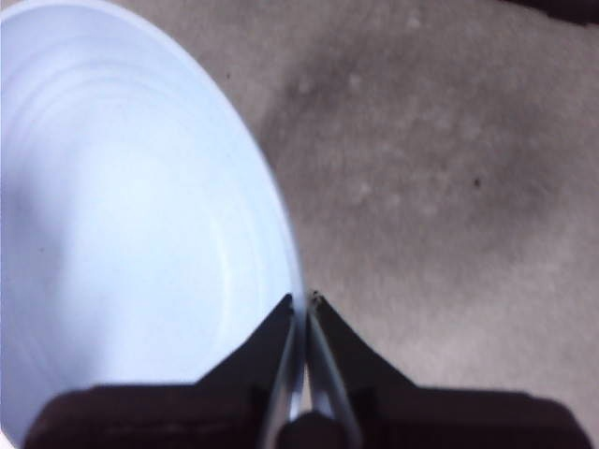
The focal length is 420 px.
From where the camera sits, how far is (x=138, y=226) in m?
0.19

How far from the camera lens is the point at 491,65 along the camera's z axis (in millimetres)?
278

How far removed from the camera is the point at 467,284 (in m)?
0.28

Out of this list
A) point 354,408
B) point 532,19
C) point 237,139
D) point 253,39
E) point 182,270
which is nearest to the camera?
point 354,408

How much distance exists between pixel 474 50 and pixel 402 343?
0.675ft

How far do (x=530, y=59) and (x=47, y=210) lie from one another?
29.2cm

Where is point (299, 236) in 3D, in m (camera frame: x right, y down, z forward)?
(-0.006, 0.010, 0.329)

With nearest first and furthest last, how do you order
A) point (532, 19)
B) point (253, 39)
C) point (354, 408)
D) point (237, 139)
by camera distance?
point (354, 408) < point (237, 139) < point (532, 19) < point (253, 39)

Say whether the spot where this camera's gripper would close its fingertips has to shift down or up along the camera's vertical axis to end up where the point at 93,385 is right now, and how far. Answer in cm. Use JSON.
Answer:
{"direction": "down", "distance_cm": 5.1}

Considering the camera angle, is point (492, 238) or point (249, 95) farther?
point (249, 95)

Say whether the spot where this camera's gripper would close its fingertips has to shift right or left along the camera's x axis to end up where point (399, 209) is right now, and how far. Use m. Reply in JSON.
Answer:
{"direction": "right", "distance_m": 0.066}

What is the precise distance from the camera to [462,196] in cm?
28.5

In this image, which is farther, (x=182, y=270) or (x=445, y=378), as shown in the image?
(x=445, y=378)

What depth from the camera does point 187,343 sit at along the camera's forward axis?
0.607 ft

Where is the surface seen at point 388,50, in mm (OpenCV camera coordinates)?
(59, -124, 304)

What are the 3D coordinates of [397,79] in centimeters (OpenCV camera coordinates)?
(6.4, -10.3, 30.1)

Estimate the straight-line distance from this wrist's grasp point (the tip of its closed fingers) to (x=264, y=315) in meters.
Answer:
0.04

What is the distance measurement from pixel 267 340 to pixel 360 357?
2.2 cm

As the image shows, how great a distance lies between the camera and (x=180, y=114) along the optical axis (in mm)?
170

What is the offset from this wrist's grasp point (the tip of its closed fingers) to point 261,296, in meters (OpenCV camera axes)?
(-0.018, 0.004, 0.035)

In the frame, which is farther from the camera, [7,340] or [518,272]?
[518,272]

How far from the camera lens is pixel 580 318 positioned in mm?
259

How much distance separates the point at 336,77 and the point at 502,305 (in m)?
0.20

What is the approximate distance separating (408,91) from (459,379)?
201mm

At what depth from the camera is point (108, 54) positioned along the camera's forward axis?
168mm

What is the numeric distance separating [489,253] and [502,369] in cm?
7.5

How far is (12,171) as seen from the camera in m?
0.20
